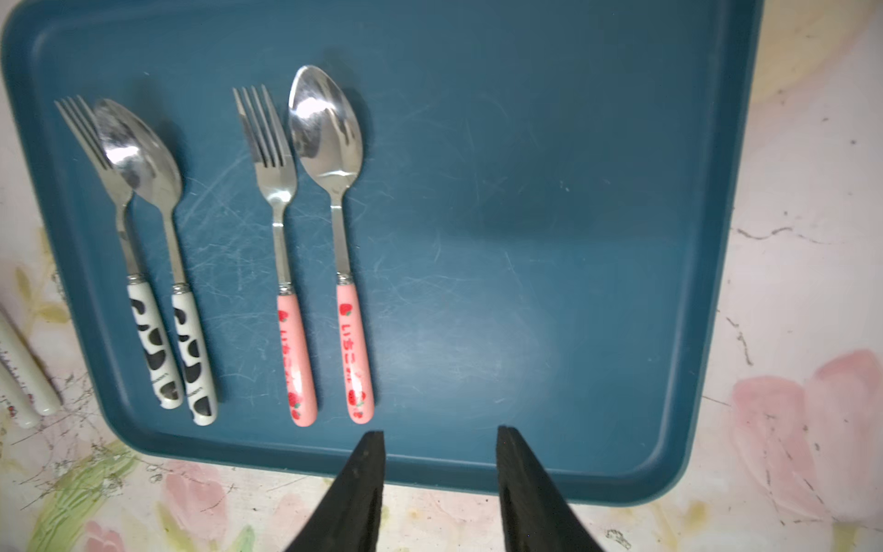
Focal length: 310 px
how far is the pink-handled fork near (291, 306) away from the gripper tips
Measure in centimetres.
12.6 cm
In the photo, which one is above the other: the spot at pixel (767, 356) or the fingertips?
the spot at pixel (767, 356)
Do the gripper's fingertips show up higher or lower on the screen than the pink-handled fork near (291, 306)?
lower
